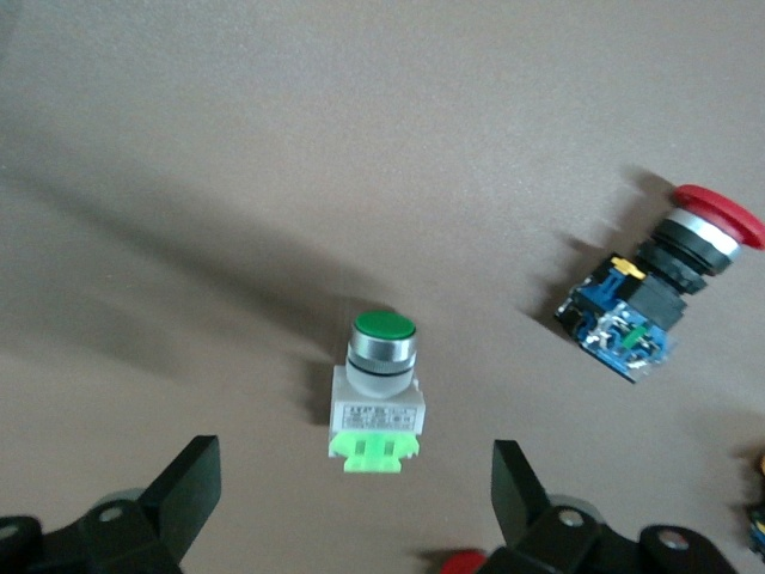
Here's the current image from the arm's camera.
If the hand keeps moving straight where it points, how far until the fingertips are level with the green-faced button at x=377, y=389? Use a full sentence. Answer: In the pointing direction, the distance still to close between the jaws and the green-faced button at x=377, y=389 is 18 mm.
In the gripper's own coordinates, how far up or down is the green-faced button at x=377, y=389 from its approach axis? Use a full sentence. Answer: The TCP, moving up or down in the gripper's own frame to center on the green-faced button at x=377, y=389, needs to go 23 mm up.
